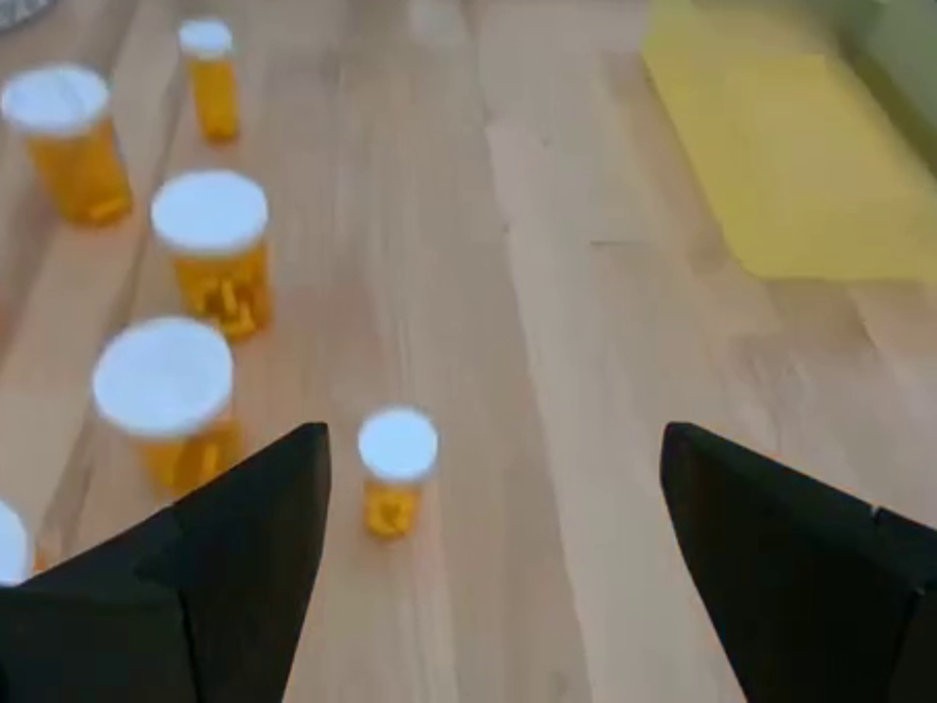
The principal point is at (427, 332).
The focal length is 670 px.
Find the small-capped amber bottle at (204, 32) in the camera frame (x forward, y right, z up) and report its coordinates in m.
0.350, -0.118, 0.158
